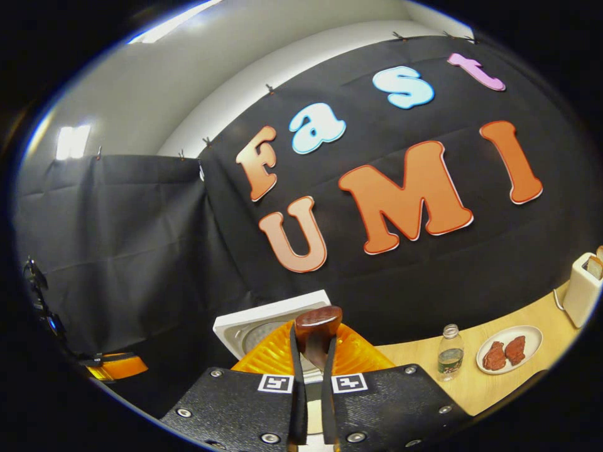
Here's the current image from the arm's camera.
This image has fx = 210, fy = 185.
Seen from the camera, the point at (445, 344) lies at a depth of 25.1 cm.
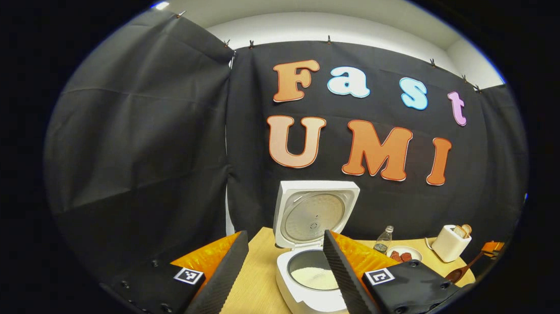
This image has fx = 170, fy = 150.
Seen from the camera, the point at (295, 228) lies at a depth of 39.3 cm.
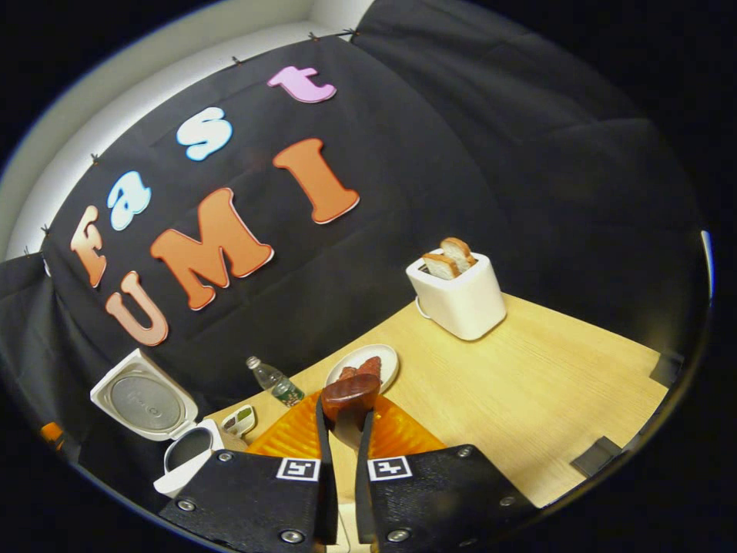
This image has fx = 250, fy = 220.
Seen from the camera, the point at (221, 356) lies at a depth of 71.6 cm.
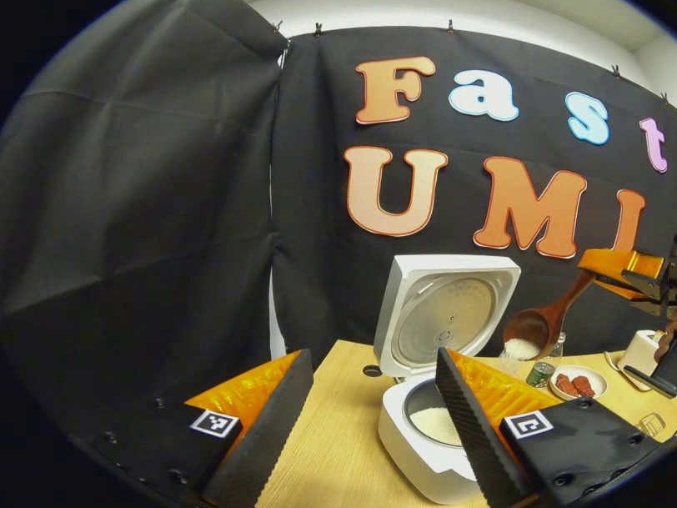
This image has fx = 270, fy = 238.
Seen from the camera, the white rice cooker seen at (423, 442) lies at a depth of 25.4 cm.
